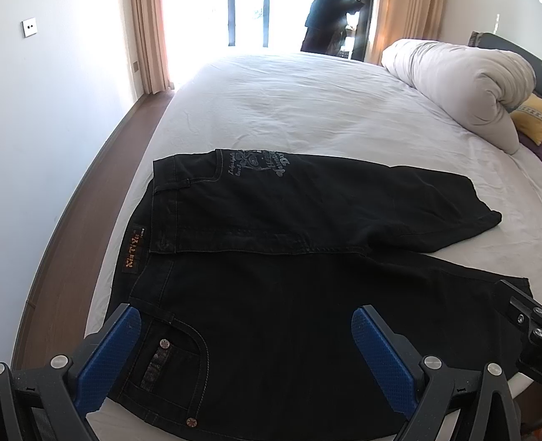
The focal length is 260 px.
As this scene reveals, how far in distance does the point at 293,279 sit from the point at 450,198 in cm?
43.1

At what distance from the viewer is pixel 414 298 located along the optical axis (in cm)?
28.8

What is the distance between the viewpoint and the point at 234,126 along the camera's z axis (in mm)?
545

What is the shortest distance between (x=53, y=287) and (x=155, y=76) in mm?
2194

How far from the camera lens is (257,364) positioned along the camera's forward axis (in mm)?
225

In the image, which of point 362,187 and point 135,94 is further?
point 135,94

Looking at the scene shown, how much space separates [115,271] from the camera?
0.267 m

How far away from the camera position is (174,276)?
27.5 cm

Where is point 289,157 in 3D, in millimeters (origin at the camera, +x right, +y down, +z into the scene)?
(34, -111, 447)

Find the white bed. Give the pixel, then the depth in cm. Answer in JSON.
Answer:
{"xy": [295, 110], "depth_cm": 65.0}

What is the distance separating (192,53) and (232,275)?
9.818ft

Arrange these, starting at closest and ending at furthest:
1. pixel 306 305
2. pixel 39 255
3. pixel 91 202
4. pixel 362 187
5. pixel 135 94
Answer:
pixel 306 305 < pixel 362 187 < pixel 39 255 < pixel 91 202 < pixel 135 94

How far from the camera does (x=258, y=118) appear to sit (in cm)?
58.8

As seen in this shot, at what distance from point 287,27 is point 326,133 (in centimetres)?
269.4

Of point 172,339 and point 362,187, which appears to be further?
point 362,187

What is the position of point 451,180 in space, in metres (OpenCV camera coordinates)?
(0.448, -0.104, 0.520)

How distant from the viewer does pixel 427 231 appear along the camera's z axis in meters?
0.378

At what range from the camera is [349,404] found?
20.1cm
